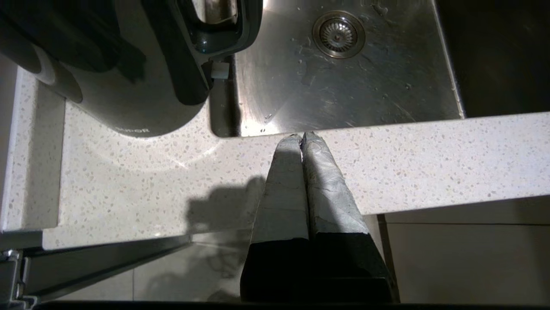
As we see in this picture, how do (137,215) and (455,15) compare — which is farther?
(455,15)

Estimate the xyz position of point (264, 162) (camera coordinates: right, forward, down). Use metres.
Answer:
(-0.013, 0.306, 0.004)

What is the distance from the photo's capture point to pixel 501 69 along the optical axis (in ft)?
1.593

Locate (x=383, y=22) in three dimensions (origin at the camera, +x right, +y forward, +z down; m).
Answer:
(0.235, 0.611, -0.302)

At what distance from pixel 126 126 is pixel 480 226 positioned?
68.4cm

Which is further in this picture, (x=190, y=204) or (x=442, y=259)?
(x=442, y=259)

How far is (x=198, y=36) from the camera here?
23.2 centimetres

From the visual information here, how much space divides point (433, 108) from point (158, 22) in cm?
57.2

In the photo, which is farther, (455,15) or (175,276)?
(175,276)

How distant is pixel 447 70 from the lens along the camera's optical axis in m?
0.597

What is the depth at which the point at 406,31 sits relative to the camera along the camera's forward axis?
2.000 ft

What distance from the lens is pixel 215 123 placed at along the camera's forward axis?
318mm

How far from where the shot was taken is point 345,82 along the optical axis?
580 mm

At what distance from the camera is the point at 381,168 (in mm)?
313

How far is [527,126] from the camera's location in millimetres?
335

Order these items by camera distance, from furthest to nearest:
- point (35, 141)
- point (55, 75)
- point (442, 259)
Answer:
point (442, 259)
point (35, 141)
point (55, 75)

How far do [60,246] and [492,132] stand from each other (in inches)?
19.27

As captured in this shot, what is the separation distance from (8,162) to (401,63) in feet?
2.127

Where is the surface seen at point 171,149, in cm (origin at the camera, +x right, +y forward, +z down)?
(-11.4, 30.2, -1.1)

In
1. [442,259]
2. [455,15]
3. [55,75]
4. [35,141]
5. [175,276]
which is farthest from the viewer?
[175,276]

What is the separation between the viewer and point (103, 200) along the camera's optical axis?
28.6cm

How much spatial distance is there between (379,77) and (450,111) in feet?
0.536

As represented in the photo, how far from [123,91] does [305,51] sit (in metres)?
0.451
